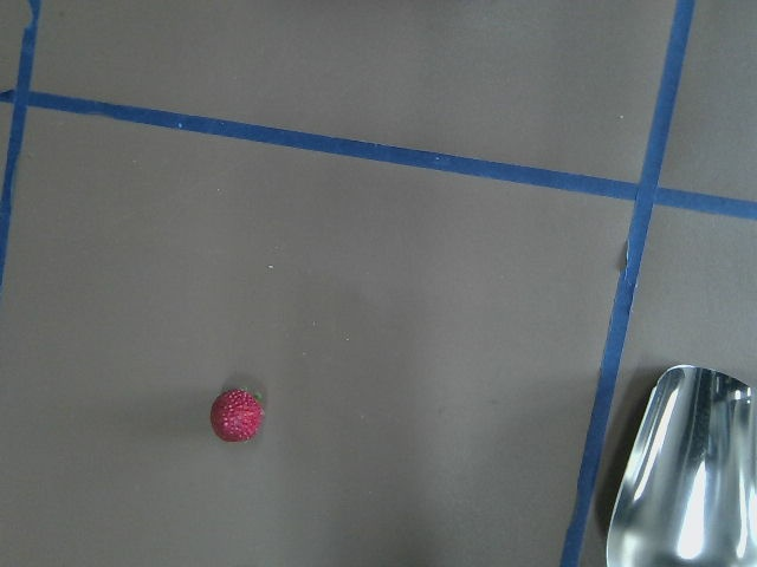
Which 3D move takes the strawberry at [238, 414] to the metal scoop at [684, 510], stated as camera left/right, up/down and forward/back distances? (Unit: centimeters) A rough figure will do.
Right by 26cm, down by 5cm, back by 2cm
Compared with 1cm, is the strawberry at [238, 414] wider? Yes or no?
Yes
